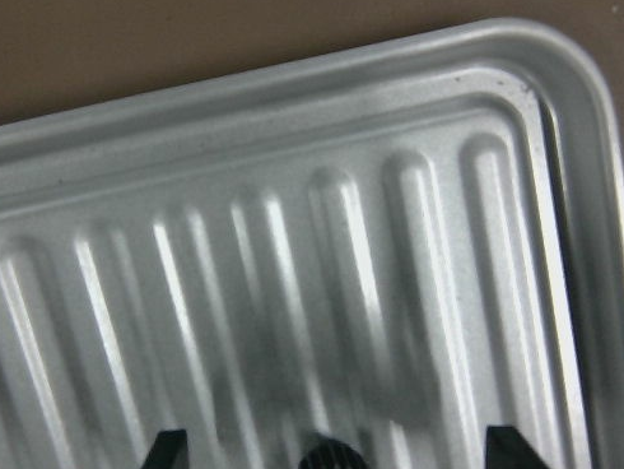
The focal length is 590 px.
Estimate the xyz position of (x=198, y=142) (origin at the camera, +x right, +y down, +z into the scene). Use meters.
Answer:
(-0.029, -0.023, 0.148)

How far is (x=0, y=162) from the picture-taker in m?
0.144

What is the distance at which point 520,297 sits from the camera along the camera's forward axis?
0.532ft

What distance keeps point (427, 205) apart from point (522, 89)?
38 millimetres

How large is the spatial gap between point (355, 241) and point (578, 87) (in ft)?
0.218

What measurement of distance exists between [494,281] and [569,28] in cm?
6.8

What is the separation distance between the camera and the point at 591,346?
6.53 inches

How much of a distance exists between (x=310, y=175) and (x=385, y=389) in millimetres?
62

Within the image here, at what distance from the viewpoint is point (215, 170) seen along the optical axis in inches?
5.90

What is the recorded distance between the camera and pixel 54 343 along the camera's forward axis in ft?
0.503

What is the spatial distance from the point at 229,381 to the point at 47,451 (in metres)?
0.053

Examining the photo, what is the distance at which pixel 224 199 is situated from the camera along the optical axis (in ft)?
0.496

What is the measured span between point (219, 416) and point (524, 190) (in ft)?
0.332

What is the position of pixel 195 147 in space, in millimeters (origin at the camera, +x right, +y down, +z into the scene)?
(-29, -22, 149)

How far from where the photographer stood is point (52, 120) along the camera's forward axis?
14.0 centimetres

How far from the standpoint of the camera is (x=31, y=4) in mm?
142

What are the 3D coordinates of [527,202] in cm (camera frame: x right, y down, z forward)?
(5.7, -0.9, 15.8)

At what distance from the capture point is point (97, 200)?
0.149m
